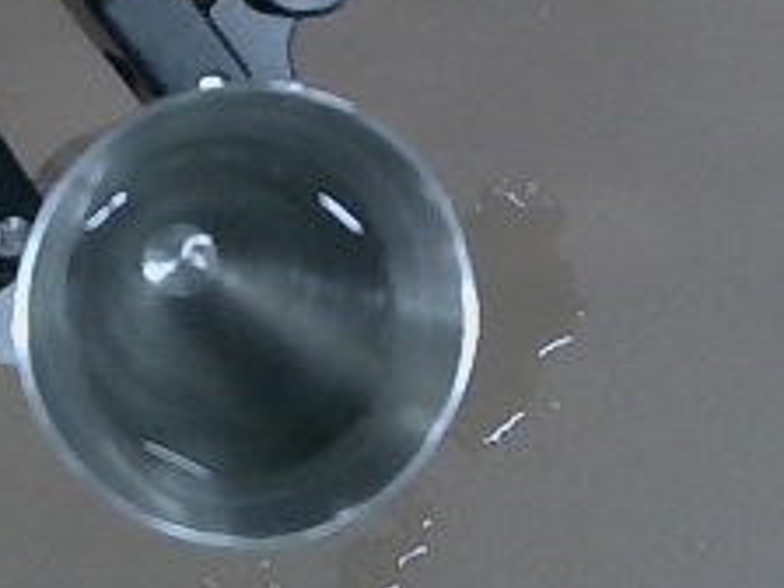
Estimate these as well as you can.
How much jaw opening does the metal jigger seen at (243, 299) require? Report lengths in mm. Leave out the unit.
48

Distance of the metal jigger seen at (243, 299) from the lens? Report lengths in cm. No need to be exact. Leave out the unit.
19

